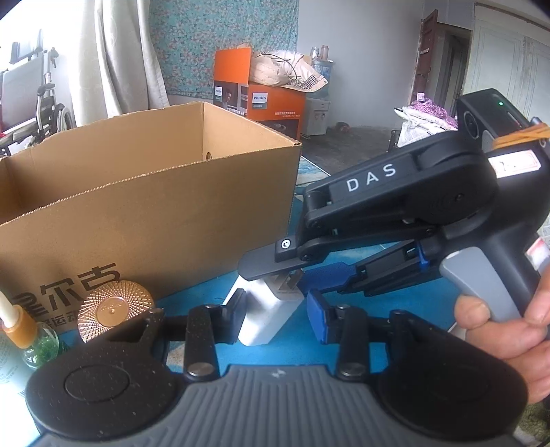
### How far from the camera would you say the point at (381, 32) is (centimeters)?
212.9 cm

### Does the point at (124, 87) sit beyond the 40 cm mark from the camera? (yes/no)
yes

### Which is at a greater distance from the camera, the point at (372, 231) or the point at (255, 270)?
the point at (255, 270)

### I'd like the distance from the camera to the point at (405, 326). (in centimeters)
8.0 cm

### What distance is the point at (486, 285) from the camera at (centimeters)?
9.1 cm

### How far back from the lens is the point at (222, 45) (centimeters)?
157.9 cm

